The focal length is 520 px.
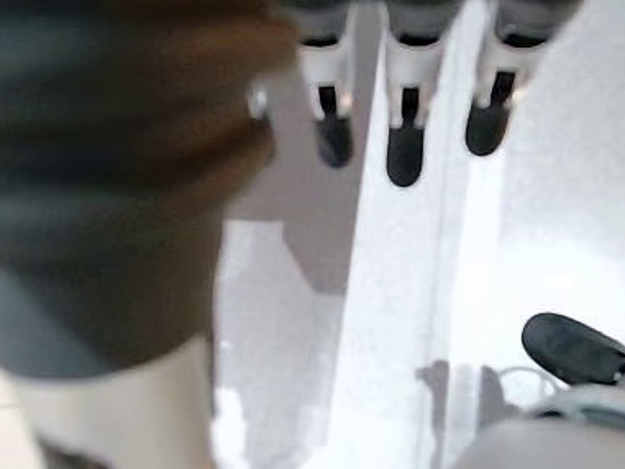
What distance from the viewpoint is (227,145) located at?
0.065 meters

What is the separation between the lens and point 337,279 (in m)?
0.690

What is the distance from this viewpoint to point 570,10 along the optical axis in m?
0.090

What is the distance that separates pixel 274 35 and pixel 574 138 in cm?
69.5

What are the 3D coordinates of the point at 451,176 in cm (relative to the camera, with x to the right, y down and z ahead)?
(18.4, -7.6, 68.4)

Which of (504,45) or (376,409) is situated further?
(376,409)

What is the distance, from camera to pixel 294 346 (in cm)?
68.7

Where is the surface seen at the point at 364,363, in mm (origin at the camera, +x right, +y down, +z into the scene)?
(70, 172, 672)

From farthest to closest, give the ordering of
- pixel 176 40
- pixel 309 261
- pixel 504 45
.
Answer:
pixel 309 261
pixel 504 45
pixel 176 40

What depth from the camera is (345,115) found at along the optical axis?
17.2 centimetres

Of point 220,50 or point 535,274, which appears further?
point 535,274

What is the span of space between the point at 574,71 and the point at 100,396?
74.5cm

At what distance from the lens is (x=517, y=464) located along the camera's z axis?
0.156 m

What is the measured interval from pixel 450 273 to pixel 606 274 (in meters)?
0.190

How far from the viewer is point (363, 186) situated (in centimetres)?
70.0

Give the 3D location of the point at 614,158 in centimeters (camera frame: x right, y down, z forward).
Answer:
(38.1, -9.5, 65.1)

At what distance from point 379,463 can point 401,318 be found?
0.191 m

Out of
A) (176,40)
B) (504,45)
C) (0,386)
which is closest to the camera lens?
(176,40)

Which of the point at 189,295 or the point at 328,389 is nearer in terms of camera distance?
the point at 189,295

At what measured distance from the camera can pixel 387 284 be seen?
681 mm

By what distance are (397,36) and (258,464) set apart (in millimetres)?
640

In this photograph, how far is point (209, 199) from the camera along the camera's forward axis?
6.4 centimetres
